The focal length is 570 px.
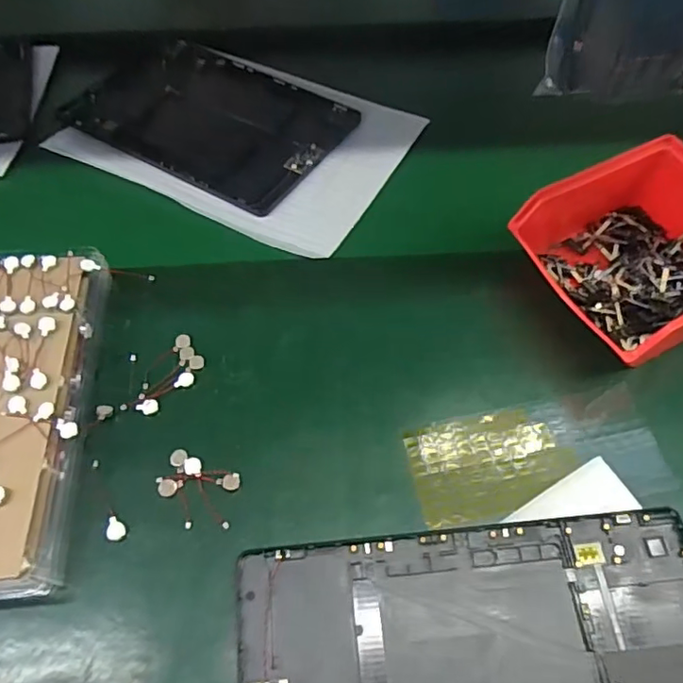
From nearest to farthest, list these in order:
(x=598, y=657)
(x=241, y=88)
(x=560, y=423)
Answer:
(x=598, y=657), (x=560, y=423), (x=241, y=88)

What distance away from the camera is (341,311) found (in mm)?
391

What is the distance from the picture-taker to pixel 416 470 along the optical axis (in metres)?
0.327

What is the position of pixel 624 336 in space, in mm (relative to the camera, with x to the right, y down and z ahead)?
(182, -3, 364)

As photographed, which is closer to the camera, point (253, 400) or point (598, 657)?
point (598, 657)

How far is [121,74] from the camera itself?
1.765 feet

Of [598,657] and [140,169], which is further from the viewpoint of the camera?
[140,169]

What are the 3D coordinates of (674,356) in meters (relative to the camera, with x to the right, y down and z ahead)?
(0.222, 0.010, 0.376)

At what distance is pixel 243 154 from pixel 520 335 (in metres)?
0.279

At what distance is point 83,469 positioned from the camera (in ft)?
1.058

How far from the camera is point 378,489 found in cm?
32.1

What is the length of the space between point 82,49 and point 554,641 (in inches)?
25.21

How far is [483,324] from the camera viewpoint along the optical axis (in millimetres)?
384

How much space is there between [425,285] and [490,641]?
0.226 m

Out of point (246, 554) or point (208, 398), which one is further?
point (208, 398)

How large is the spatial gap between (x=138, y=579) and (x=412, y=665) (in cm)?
14.7

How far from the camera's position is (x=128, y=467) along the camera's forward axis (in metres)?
0.331

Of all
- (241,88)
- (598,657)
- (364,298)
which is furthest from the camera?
(241,88)

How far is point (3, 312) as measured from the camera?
0.344 meters

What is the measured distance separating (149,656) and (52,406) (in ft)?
0.466

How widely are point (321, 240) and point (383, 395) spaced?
14.3cm

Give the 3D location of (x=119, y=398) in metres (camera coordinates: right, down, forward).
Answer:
(-0.135, 0.035, 0.343)

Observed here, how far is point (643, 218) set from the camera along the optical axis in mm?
424
